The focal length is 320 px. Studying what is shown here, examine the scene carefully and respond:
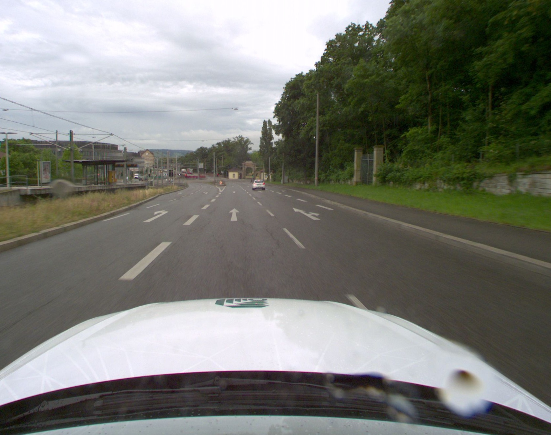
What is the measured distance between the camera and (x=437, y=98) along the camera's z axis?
27.8 metres

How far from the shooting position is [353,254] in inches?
270

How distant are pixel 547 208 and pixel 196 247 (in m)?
10.6

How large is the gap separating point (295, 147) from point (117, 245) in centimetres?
4458

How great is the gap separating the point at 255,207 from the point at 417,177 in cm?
1129

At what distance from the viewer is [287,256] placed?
21.9ft

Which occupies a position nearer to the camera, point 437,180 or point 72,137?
point 437,180

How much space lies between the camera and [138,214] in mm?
14605

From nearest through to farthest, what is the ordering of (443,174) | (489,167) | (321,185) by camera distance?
(489,167) → (443,174) → (321,185)

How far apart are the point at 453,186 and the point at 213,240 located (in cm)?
1586

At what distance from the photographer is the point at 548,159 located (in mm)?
13848

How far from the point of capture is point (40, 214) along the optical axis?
33.0 ft

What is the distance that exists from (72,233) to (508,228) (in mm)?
12444

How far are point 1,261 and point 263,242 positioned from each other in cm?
563

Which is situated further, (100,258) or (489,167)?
(489,167)

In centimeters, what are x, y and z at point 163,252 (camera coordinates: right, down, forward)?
(-246, 75, 677)

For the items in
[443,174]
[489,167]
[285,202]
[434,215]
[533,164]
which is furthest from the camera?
[285,202]

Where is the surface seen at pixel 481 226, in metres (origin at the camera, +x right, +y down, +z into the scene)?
(5.61, 0.18, 9.69)

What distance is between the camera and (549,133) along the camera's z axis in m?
14.7

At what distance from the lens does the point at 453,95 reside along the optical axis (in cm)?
2211

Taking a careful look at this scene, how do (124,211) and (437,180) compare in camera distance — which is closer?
(124,211)

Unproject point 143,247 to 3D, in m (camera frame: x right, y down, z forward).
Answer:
(-3.17, 0.70, 7.37)

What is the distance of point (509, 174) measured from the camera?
1534cm
